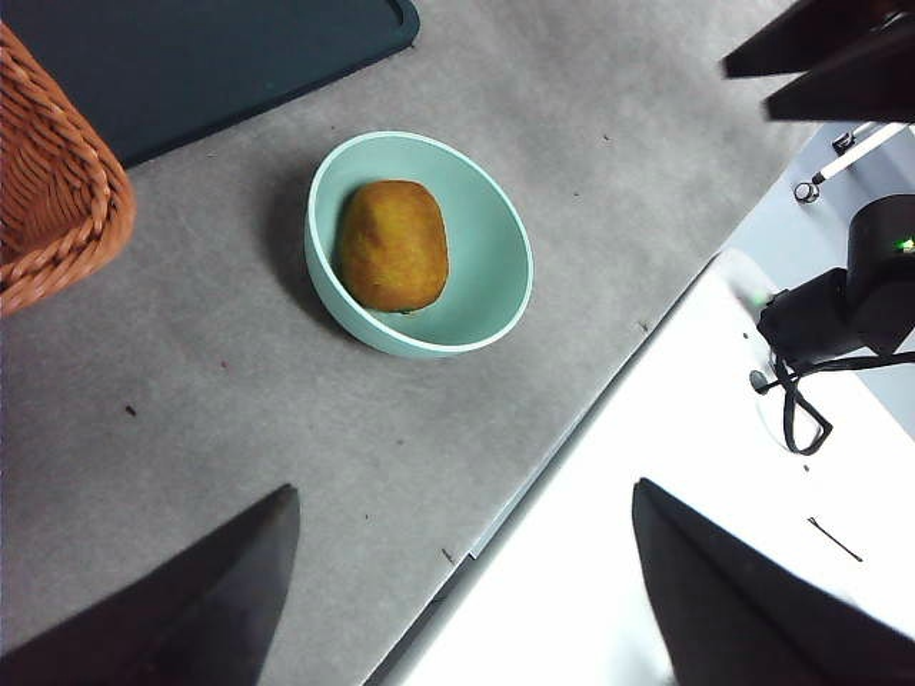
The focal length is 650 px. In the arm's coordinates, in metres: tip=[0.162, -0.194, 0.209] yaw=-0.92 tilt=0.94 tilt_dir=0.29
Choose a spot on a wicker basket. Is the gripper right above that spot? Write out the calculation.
Wicker basket: pixel (67, 207)
Spot straight below the gripper: (276, 610)
Offset right in the image ≈ -0.107 m
Offset up in the image ≈ 0.129 m
Image right, in the arm's axes = (cos(yaw), sin(yaw)) = (cos(-0.92), sin(-0.92)) = (0.606, -0.796)
Image up, in the arm's axes = (-sin(yaw), cos(yaw)) = (0.796, 0.606)
Move = offset right × image right + offset up × image up = -0.107 × (0.606, -0.796) + 0.129 × (0.796, 0.606) = (0.038, 0.163) m
Target = tip + move = (0.162, -0.194) + (0.038, 0.163) = (0.200, -0.031) m
Distance to move = √(0.038² + 0.163²) = 0.167 m
Lined up (within 0.02 m)? 0.167 ≥ 0.02, so no
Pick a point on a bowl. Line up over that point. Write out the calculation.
Bowl: pixel (483, 299)
Spot straight below the gripper: (276, 610)
Offset right in the image ≈ 0.083 m
Offset up in the image ≈ 0.157 m
Image right, in the arm's axes = (cos(yaw), sin(yaw)) = (cos(-0.92), sin(-0.92)) = (0.606, -0.796)
Image up, in the arm's axes = (-sin(yaw), cos(yaw)) = (0.796, 0.606)
Move = offset right × image right + offset up × image up = 0.083 × (0.606, -0.796) + 0.157 × (0.796, 0.606) = (0.175, 0.029) m
Target = tip + move = (0.162, -0.194) + (0.175, 0.029) = (0.337, -0.165) m
Distance to move = √(0.175² + 0.029²) = 0.177 m
Lined up to begin with (within 0.02 m)? 0.177 ≥ 0.02, so no
